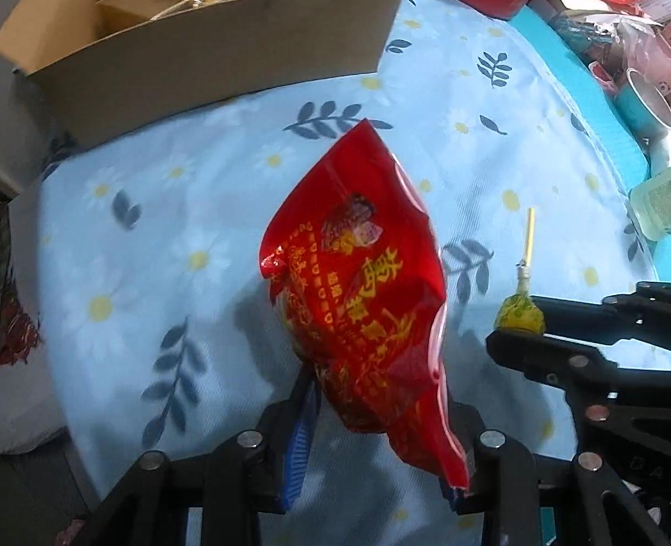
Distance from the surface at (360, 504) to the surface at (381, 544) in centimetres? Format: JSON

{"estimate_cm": 3.0}

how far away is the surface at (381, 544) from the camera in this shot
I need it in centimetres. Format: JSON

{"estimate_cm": 13.7}

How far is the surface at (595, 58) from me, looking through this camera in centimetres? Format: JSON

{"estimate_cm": 28.7}

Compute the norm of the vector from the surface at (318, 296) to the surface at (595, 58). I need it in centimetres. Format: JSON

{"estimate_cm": 51.4}

